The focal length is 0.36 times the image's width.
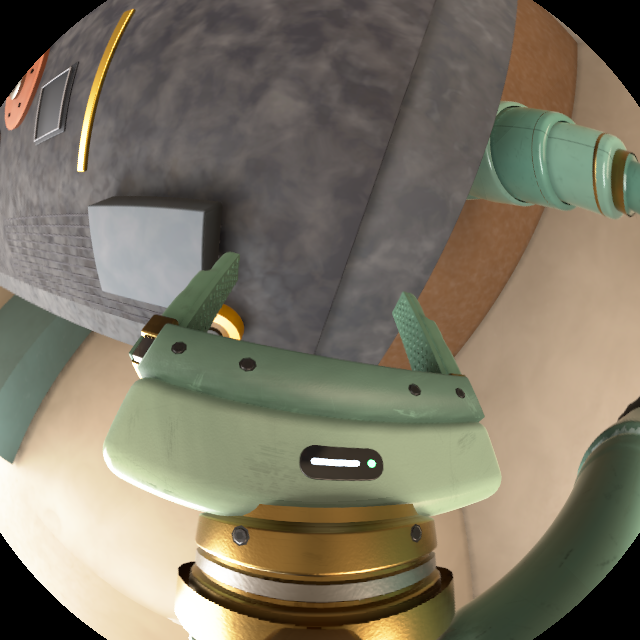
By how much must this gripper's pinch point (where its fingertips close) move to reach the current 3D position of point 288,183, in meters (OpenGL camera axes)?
(-0.037, 0.132, -0.081)

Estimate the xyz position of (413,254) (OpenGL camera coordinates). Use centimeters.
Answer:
(13.0, 9.1, -29.5)

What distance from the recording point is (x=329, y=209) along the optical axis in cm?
25.1

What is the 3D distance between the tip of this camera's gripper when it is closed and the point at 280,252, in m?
0.157

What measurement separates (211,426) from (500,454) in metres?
1.543

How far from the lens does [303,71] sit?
0.474ft

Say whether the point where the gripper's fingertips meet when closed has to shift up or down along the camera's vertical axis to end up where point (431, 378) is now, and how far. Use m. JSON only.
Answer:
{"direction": "down", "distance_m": 0.044}

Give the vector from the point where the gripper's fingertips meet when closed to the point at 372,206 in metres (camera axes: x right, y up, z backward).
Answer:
(0.064, 0.116, -0.107)

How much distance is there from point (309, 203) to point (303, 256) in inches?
2.74

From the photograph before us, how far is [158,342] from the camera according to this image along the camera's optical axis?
55mm

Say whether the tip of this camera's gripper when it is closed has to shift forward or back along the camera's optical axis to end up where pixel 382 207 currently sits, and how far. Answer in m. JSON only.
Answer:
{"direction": "forward", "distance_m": 0.107}

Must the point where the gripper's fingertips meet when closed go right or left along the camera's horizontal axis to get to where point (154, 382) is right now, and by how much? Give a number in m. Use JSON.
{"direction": "left", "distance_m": 0.042}

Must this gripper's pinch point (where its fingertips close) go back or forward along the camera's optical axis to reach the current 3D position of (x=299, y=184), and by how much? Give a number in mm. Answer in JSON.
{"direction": "forward", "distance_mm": 82}

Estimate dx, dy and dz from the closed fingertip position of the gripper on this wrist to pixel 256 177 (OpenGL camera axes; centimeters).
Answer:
(-7.4, 14.1, -7.5)

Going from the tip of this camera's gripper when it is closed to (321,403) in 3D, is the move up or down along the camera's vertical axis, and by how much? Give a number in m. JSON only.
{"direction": "down", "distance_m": 0.045}

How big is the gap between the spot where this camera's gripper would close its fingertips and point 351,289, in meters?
0.188

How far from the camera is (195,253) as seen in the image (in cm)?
22.5

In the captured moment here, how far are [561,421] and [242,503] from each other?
135.8cm

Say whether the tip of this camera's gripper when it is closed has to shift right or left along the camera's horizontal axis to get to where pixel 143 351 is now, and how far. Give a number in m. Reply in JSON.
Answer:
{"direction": "left", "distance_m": 0.060}

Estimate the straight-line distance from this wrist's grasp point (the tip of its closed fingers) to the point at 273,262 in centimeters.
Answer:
16.5
